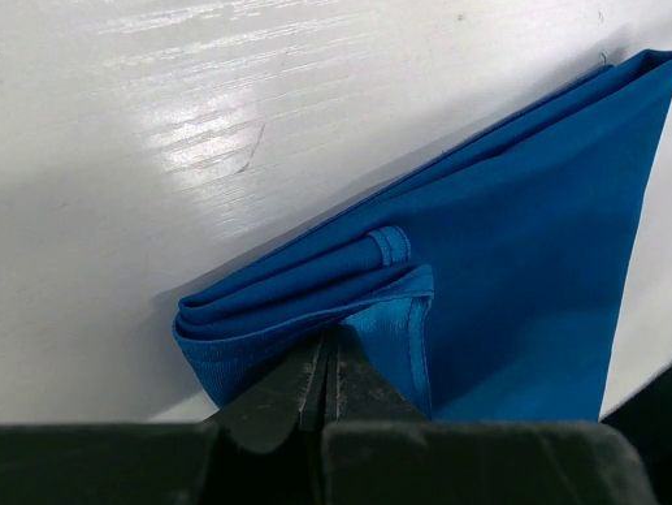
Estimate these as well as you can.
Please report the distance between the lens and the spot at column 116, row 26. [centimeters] Depth: 9.0 centimeters.
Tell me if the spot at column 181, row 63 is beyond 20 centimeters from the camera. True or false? False
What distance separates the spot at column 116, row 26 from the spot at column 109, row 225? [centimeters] It comes to 3.7 centimeters.
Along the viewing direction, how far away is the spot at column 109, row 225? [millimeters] Roughly 104 millimeters.
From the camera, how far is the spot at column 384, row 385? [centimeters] The spot at column 384, row 385 sits about 9.3 centimeters away.
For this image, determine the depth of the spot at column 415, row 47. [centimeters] The camera is 12.6 centimeters from the spot at column 415, row 47.
